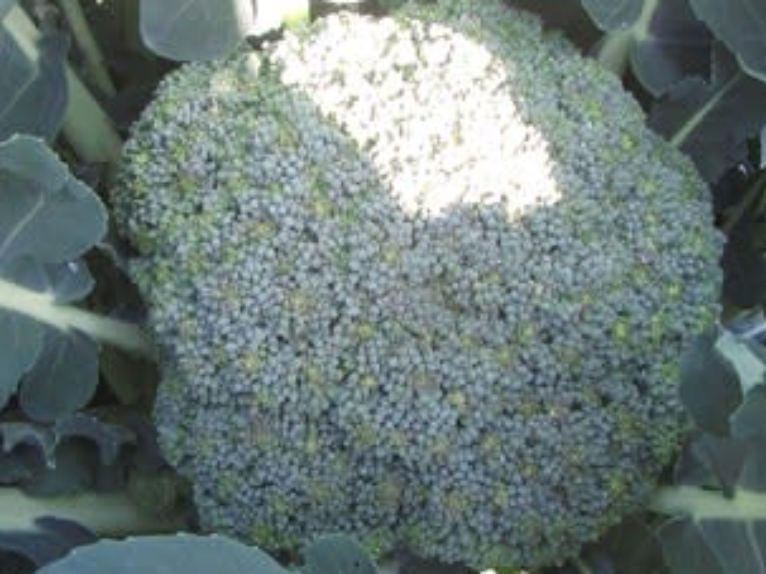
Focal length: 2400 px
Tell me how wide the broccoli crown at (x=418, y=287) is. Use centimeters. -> Close to 14.9 cm.
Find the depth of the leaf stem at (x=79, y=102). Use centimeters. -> 65.7 cm or so.
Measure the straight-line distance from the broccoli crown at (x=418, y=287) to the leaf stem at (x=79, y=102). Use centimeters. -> Straight line: 11.4 cm.
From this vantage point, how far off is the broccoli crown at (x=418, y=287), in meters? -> Close to 0.614 m.
